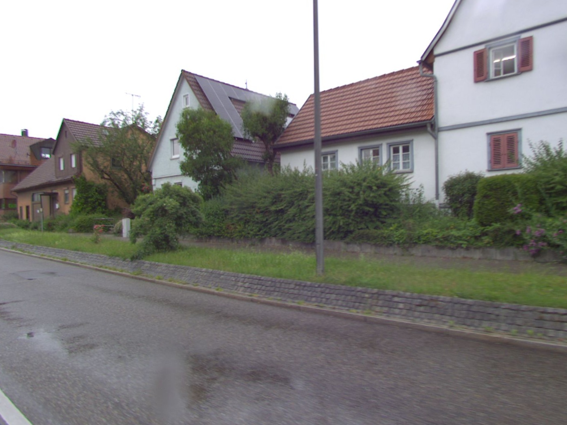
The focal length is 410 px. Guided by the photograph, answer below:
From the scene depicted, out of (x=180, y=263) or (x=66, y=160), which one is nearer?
(x=180, y=263)

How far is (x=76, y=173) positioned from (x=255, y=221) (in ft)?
76.8

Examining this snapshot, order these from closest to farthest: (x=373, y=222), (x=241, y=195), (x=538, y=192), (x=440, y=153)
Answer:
(x=538, y=192) → (x=373, y=222) → (x=440, y=153) → (x=241, y=195)

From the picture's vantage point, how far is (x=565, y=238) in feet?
26.1

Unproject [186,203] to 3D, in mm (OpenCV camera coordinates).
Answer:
(-2969, -272, 12596)

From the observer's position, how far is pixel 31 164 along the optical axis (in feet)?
155

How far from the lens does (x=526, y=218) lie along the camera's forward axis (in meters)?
8.64

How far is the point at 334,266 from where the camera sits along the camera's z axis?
7.89 metres

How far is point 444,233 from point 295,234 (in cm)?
479

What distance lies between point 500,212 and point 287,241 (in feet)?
21.2

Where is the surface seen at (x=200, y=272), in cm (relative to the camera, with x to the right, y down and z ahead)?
(-182, 128, 896)

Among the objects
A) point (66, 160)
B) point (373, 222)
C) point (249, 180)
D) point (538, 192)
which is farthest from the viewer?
point (66, 160)

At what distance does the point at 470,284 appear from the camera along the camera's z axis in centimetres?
590

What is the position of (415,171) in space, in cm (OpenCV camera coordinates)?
(443, -133, 1344)

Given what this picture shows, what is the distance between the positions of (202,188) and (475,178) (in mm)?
11113

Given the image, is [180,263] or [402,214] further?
[402,214]

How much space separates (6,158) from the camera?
46.2 meters

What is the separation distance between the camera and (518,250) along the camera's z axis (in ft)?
28.0

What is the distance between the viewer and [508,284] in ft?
19.2

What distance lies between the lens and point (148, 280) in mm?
9727

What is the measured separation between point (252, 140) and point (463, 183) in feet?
33.9

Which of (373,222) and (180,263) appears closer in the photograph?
(180,263)

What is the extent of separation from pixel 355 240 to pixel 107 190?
89.7ft
